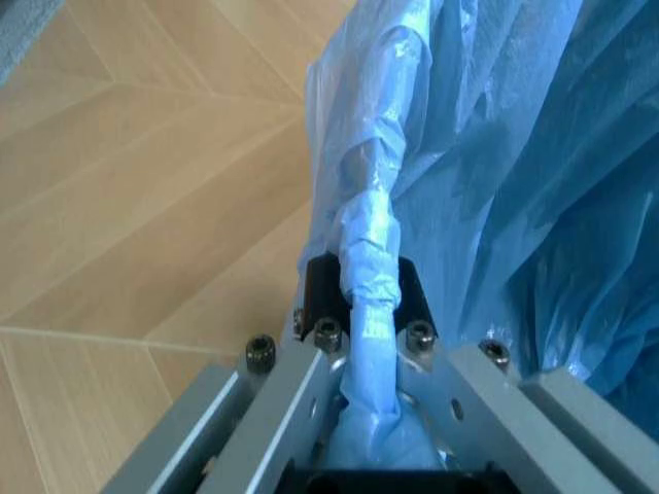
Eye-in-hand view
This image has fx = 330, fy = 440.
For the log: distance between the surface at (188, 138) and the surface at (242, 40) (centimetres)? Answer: That's roughly 25.8 cm.
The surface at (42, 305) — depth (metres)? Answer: 0.472 m from the camera.
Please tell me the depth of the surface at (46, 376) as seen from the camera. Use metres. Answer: About 0.431 m.
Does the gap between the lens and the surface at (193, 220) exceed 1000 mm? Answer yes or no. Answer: no
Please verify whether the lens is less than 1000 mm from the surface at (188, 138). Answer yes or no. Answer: yes
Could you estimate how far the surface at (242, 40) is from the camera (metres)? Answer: I'd estimate 0.771 m.
